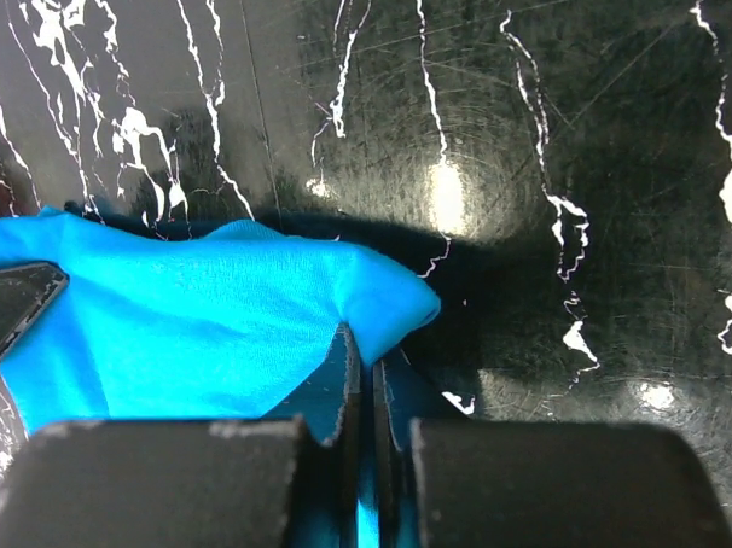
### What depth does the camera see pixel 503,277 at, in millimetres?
127 mm

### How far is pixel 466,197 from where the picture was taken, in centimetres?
12.4 cm

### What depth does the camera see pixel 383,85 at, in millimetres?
125 mm

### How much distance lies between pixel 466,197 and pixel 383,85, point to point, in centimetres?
3.7 cm

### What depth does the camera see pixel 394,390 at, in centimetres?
9.1 cm

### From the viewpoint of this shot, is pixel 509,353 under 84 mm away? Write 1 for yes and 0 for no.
0

